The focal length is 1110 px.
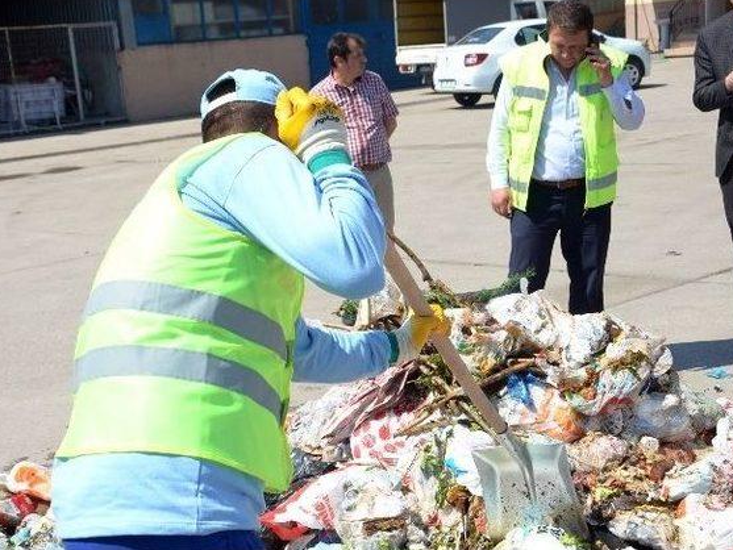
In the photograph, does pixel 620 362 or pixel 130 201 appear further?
pixel 130 201

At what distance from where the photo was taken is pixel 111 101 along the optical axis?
84.8 feet

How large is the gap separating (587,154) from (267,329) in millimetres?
3542

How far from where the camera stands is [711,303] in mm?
6877

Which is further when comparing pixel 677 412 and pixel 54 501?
pixel 677 412

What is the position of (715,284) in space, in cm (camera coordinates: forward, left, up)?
(733, -230, -7)

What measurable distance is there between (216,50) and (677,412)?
23.7 metres

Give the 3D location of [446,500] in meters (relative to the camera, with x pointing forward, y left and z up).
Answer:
(3.63, -0.26, -0.74)

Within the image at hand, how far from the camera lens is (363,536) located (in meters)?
3.57

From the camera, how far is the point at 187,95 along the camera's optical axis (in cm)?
2638

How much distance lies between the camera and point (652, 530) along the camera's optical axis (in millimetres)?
3535

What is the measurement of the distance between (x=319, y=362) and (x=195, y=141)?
18103mm

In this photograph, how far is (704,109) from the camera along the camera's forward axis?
5588 mm

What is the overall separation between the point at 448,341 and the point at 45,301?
19.9ft

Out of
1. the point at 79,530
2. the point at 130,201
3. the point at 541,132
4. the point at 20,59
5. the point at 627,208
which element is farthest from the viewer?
the point at 20,59

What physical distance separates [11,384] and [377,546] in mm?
3491

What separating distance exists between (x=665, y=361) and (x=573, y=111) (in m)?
1.58

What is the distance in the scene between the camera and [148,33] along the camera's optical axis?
25.6m

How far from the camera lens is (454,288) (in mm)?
7698

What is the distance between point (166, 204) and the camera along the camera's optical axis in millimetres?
2106

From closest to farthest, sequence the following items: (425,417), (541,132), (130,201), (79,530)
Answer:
(79,530), (425,417), (541,132), (130,201)

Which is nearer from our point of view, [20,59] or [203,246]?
[203,246]

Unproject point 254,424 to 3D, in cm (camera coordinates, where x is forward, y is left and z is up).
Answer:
(208, 21, -28)
